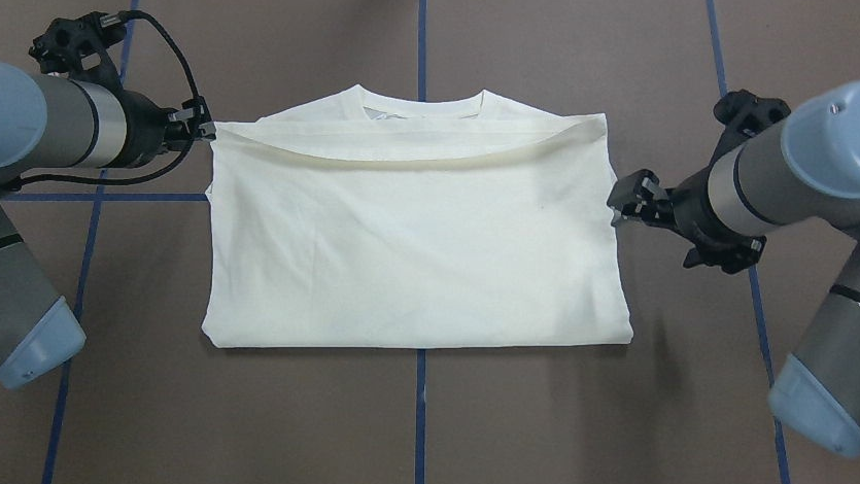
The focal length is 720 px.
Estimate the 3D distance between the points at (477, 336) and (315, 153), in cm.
31.1
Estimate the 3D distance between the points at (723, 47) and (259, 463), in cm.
80.5
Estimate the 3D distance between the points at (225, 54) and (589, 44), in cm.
49.6
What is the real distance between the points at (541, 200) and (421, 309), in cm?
20.5
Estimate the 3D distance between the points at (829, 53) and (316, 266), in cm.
75.0
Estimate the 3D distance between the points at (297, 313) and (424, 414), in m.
0.19
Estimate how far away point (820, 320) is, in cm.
54.4
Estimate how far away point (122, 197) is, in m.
0.89
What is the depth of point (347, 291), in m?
0.84
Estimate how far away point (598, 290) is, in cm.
83.5
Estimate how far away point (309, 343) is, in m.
0.82
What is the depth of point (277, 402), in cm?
80.8
